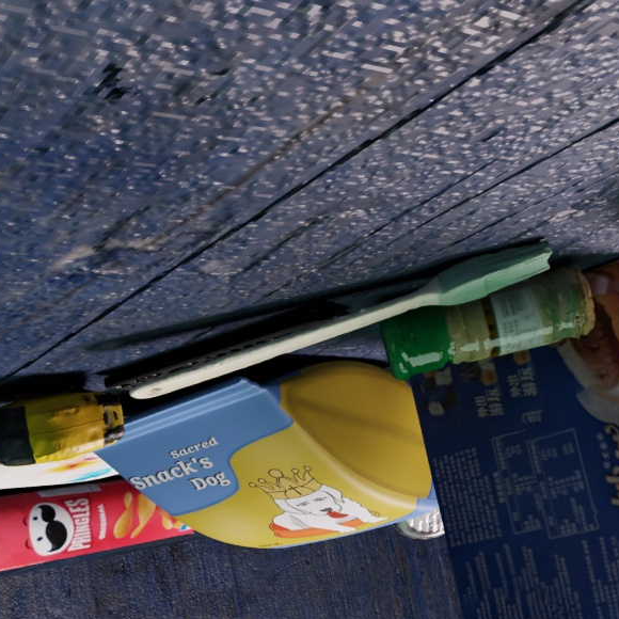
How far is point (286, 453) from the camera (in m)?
0.608
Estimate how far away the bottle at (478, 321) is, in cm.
52.0
